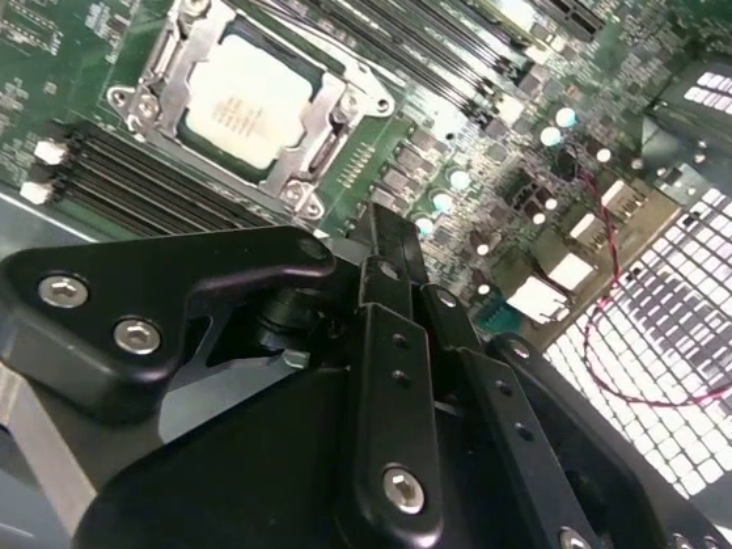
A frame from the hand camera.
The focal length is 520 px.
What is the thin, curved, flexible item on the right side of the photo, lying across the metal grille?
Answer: A thin wire
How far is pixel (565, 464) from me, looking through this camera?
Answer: 10.1 centimeters
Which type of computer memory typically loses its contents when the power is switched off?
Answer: RAM (random-access memory)
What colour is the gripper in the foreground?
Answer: The gripper is mainly black.
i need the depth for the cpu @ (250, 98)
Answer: 20.7 centimeters
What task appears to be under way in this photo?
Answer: Robotic computer assembly or servicing
